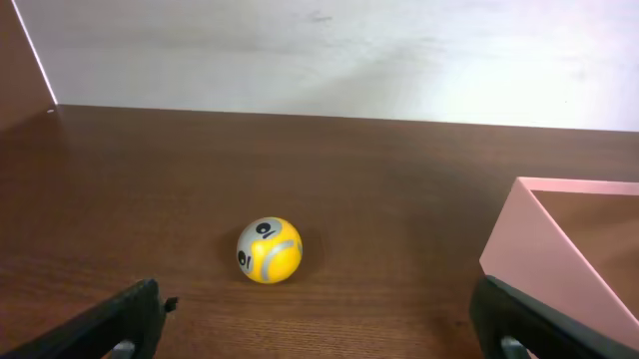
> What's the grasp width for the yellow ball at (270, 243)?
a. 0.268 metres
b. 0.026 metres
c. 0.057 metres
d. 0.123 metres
c. 0.057 metres
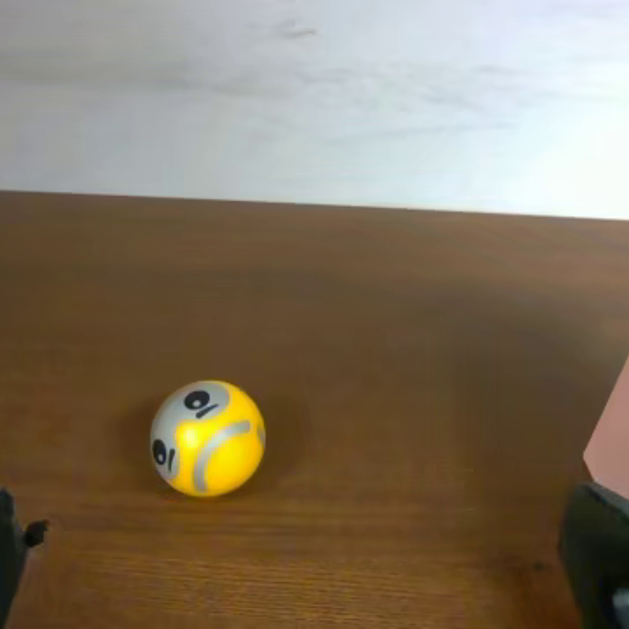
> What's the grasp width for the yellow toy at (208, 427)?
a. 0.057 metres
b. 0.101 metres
a. 0.057 metres
